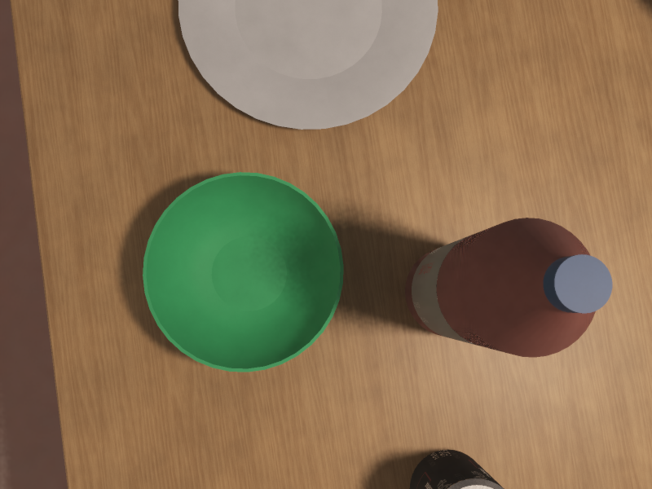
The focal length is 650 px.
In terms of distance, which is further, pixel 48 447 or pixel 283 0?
pixel 48 447

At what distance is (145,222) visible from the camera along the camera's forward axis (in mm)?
637

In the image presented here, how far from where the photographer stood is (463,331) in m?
0.450

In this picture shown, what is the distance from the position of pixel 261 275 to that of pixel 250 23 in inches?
10.04

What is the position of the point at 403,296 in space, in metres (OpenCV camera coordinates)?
(0.076, 0.051, 0.638)

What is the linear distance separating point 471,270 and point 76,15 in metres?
0.491

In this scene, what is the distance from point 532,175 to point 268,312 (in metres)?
0.297

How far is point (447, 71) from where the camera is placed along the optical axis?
0.659 m

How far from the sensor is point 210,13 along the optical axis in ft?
2.119

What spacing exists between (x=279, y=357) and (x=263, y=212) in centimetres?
14.1

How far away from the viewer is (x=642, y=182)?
2.151 ft

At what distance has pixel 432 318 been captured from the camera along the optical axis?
1.748 ft

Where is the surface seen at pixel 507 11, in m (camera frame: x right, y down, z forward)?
(0.187, -0.239, 0.667)

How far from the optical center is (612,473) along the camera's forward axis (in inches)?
24.79

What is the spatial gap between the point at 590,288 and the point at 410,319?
31.5cm

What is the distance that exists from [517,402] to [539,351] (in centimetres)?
25.8

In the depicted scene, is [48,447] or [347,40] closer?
[347,40]

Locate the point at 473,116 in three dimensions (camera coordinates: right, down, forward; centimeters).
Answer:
(15.0, -12.9, 65.6)

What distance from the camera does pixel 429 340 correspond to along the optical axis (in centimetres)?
63.5

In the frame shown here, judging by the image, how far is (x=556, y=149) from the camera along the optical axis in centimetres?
65.6
